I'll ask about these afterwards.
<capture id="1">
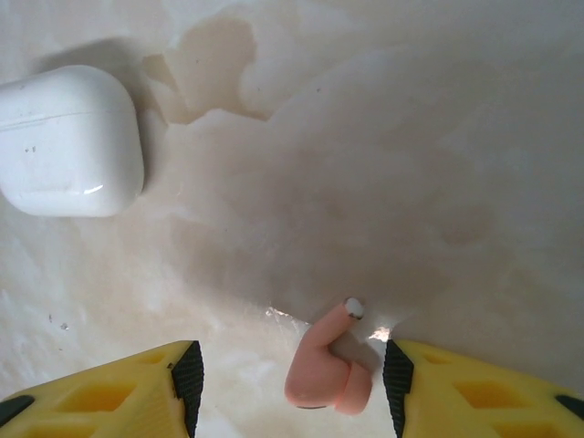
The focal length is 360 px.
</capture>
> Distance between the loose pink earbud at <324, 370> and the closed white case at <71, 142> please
9.4 cm
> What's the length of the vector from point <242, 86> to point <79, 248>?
9.6 cm
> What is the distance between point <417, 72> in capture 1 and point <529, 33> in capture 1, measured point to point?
2.0 cm
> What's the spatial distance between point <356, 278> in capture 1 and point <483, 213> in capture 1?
3.3 cm
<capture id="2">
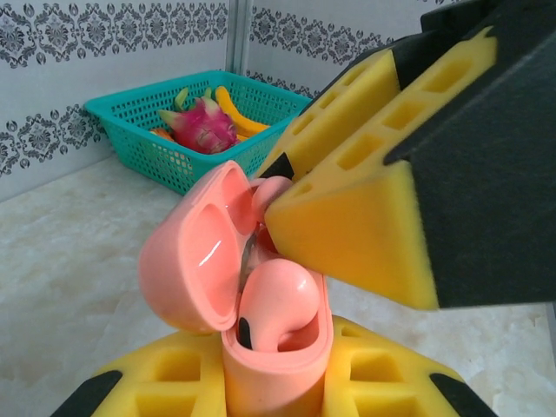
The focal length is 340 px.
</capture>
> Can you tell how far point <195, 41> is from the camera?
67.8 cm
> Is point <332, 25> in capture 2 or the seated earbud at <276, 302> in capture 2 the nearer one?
The seated earbud at <276, 302> in capture 2
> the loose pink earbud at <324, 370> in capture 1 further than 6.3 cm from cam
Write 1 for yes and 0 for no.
1
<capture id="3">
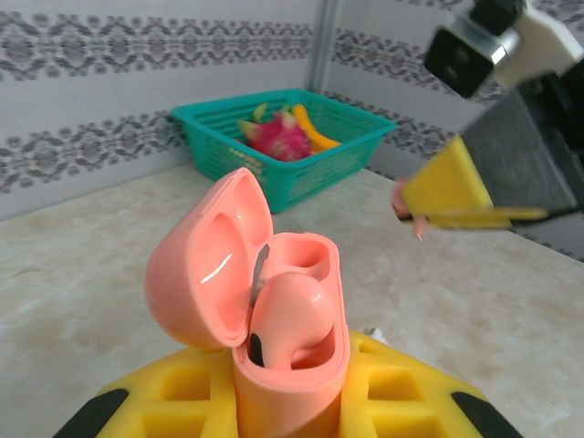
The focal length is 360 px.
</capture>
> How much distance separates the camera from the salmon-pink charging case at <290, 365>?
6.4 cm
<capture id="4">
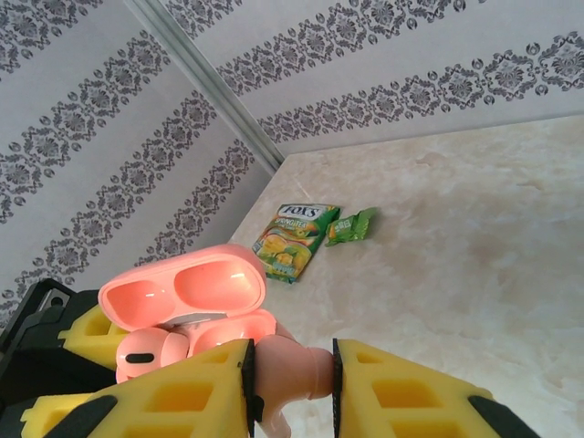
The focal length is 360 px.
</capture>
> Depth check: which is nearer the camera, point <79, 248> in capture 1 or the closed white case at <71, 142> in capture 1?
The closed white case at <71, 142> in capture 1
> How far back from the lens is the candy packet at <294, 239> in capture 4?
56.8 cm
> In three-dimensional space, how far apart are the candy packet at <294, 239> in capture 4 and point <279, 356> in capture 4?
48.2 cm
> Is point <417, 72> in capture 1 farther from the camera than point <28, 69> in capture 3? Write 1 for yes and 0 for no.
0
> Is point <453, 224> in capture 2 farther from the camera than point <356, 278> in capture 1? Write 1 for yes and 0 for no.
0
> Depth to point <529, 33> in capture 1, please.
6.7 cm
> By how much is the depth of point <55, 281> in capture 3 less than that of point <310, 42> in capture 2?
31.3 cm
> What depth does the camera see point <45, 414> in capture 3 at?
27.7 cm
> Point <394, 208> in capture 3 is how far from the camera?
19.9 cm
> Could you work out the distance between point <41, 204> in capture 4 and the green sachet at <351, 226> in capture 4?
48.8 cm
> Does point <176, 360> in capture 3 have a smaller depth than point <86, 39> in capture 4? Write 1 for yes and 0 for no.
1
